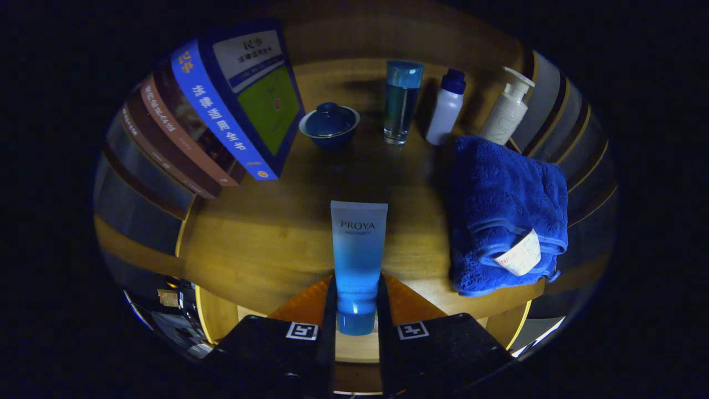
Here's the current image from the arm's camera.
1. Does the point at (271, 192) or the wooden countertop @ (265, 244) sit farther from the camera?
the point at (271, 192)
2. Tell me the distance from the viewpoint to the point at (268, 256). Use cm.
roughly 18.2 cm
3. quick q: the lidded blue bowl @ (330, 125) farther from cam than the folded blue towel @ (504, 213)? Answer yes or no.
yes
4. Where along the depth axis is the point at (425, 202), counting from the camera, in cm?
roughly 20.2 cm
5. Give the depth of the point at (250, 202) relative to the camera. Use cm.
roughly 21.6 cm
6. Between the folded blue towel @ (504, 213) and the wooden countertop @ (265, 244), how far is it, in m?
roughly 0.244 m
